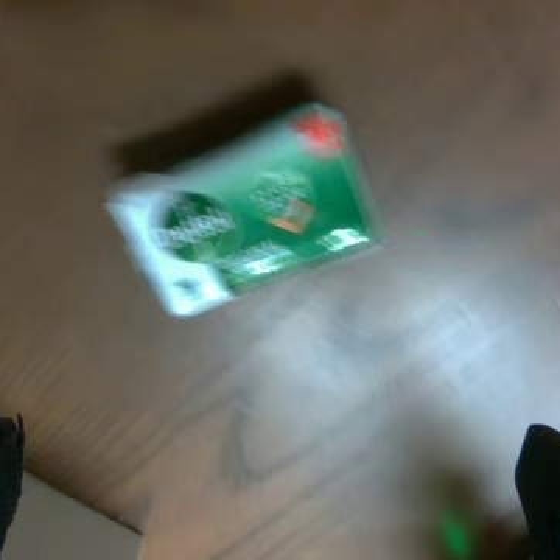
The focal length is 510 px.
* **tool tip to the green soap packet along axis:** 10 centimetres.
